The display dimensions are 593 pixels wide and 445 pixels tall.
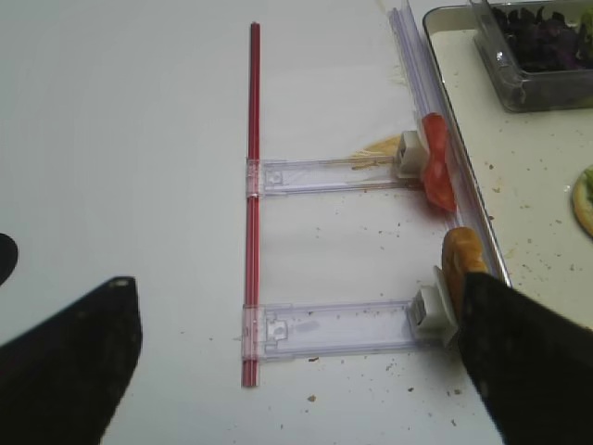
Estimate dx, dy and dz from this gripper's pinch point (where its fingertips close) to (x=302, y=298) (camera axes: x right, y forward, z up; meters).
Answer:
(0.002, 0.198, -0.040)

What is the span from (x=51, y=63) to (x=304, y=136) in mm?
262

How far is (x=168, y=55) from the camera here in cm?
45.0

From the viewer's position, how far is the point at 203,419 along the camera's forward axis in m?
0.278

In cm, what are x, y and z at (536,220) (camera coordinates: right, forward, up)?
(18.0, 34.6, -1.4)

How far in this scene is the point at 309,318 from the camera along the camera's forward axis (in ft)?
1.018

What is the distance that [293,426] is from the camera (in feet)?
0.905

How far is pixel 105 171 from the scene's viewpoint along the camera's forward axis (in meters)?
0.375

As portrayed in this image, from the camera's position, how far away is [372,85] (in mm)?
428

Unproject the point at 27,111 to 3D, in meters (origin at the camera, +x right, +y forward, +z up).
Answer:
(-0.243, 0.412, 0.081)

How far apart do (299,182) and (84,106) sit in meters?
0.212

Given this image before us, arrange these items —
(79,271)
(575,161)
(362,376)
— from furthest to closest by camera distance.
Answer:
(575,161)
(79,271)
(362,376)

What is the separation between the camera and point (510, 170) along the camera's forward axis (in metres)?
0.371

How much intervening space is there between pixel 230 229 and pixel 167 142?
0.105 metres

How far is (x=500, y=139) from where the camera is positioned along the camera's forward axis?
0.389 meters

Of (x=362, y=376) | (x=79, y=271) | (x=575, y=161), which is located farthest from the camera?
(x=575, y=161)

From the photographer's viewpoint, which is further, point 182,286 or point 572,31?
point 572,31

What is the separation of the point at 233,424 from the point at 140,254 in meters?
0.135

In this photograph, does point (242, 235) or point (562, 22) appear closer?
point (242, 235)

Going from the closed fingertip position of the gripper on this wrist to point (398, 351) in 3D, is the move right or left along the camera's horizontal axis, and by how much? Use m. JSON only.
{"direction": "right", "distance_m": 0.065}

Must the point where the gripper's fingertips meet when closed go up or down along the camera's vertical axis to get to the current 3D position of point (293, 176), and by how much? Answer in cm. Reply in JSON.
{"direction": "up", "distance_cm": 4.8}

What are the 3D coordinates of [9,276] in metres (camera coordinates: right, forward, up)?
(-0.205, 0.326, -0.054)

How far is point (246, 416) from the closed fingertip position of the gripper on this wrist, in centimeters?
19.1

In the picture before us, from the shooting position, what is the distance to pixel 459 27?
466 mm

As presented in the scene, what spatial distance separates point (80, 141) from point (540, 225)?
0.379 m

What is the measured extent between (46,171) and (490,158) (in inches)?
14.43

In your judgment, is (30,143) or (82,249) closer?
(82,249)
